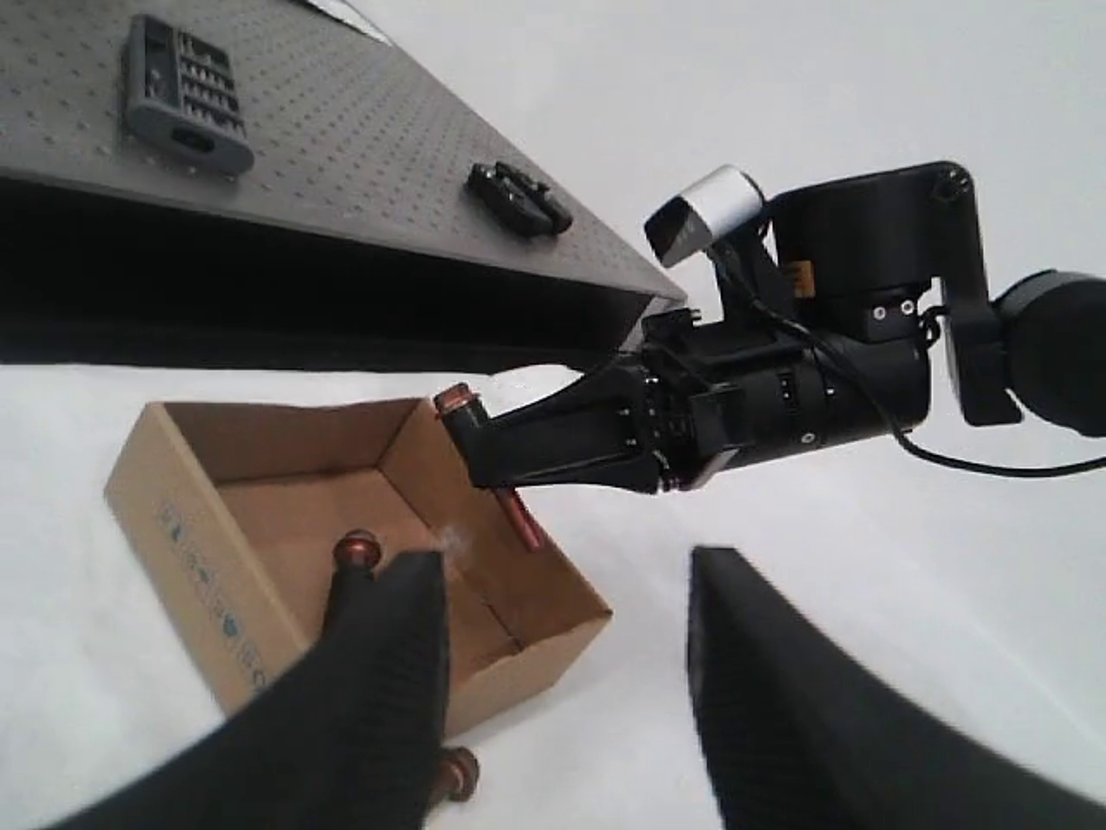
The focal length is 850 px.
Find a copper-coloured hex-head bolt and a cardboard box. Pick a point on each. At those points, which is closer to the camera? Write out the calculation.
Copper-coloured hex-head bolt: pixel (358, 549), depth ~ 36.6 cm
Cardboard box: pixel (260, 566), depth ~ 28.5 cm
Depths: 28.5 < 36.6
Answer: cardboard box
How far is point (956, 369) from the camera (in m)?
0.330
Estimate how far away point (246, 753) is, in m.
0.071
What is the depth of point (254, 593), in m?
0.281
